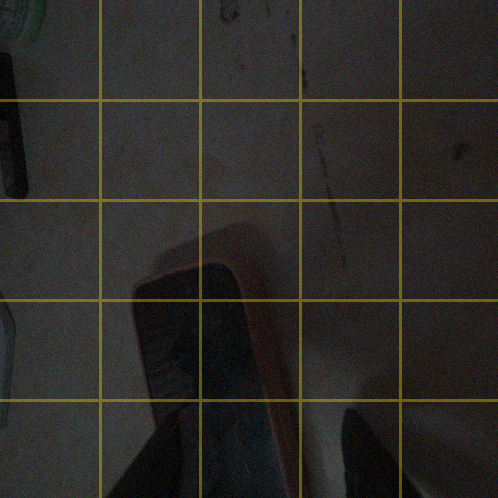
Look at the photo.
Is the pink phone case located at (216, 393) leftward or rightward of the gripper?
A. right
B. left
B. left
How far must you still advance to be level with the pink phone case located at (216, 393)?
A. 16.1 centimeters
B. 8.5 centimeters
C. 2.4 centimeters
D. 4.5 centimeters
C. 2.4 centimeters
